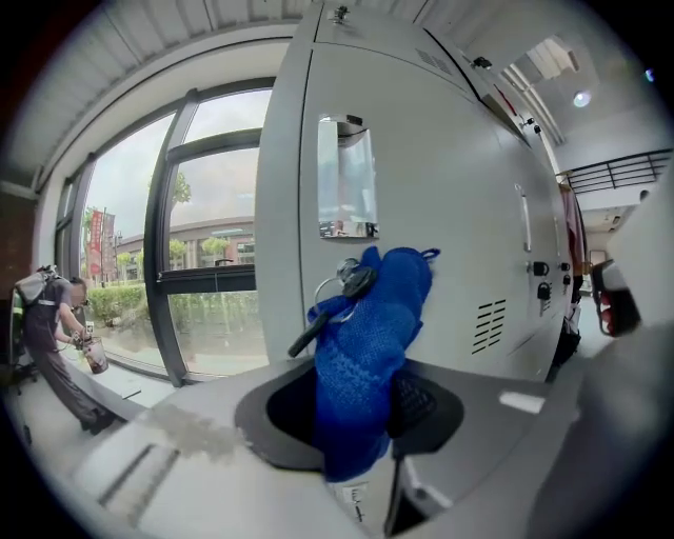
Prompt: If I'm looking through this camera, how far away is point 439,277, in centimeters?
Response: About 13.1 centimeters from the camera.

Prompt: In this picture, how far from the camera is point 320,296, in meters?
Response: That's 0.110 meters.

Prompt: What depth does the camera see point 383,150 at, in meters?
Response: I'd estimate 0.115 meters.

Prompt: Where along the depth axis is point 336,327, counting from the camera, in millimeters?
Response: Point 336,327 sits about 83 millimeters away.

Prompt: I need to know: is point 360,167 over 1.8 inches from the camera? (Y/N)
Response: Y

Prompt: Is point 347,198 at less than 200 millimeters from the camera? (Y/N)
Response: Y

